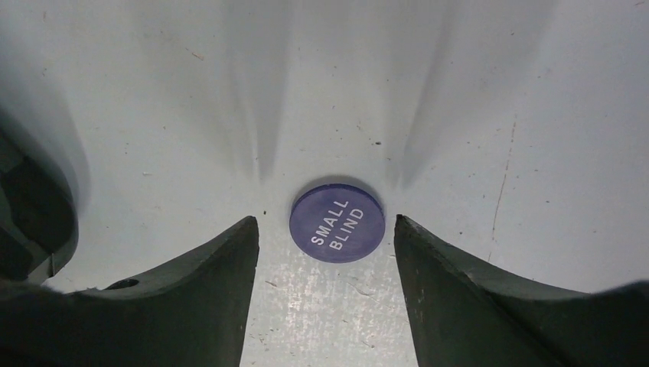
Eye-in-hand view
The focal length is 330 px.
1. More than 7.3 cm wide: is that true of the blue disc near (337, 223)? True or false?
False.
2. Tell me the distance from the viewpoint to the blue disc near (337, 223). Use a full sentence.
Measured from the camera, the blue disc near (337, 223) is 16.2 cm away.
